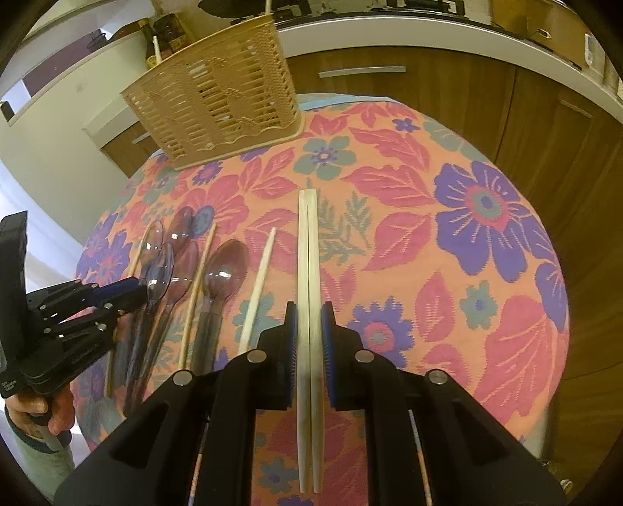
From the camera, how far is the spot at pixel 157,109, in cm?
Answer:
Around 19.0 centimeters
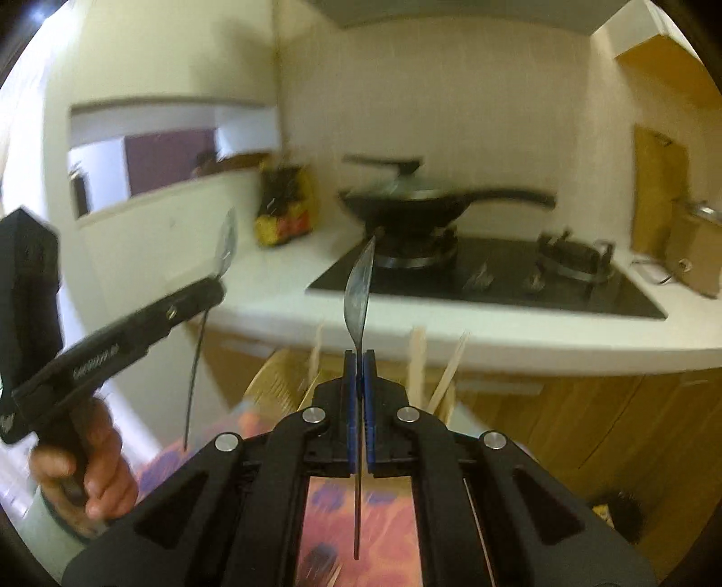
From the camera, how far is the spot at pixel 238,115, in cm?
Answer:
Around 83.3 centimeters
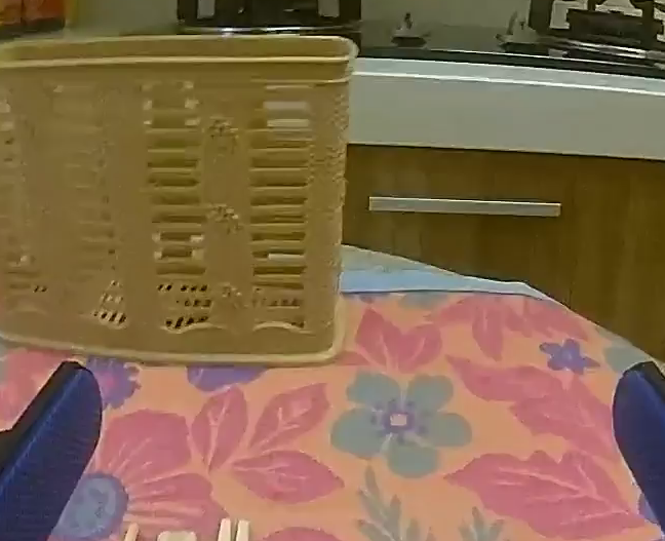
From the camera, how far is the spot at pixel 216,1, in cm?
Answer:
Around 69.5 centimeters
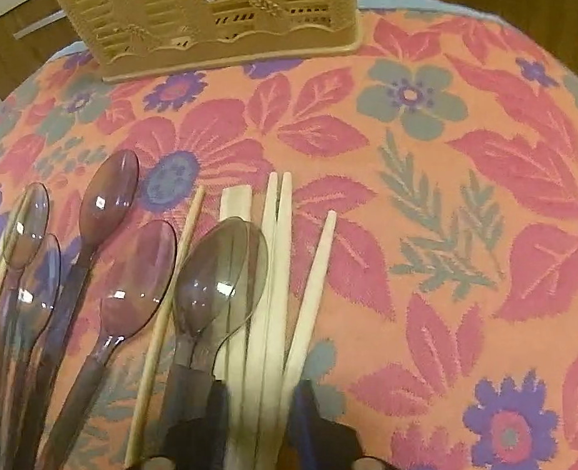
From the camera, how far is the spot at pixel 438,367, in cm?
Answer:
Around 12.1 centimeters
